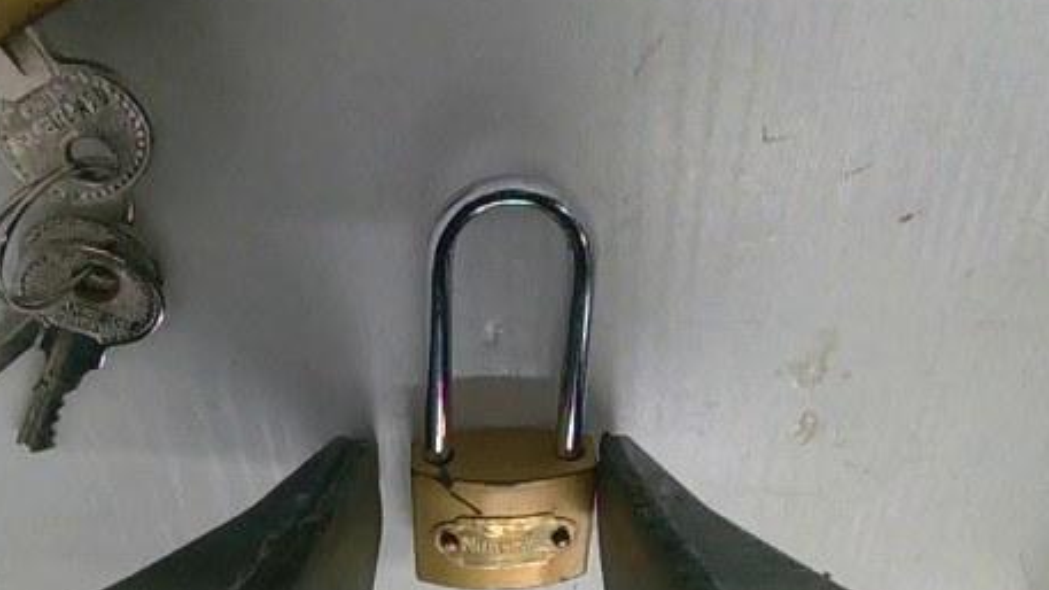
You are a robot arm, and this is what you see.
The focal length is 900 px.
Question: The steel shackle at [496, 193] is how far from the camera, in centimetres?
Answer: about 12.4 cm

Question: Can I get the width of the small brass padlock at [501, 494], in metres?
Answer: about 0.024 m

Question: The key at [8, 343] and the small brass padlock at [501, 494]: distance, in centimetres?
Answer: about 7.7 cm

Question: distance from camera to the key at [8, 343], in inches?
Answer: about 5.2 in

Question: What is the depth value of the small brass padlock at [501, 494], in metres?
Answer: about 0.140 m

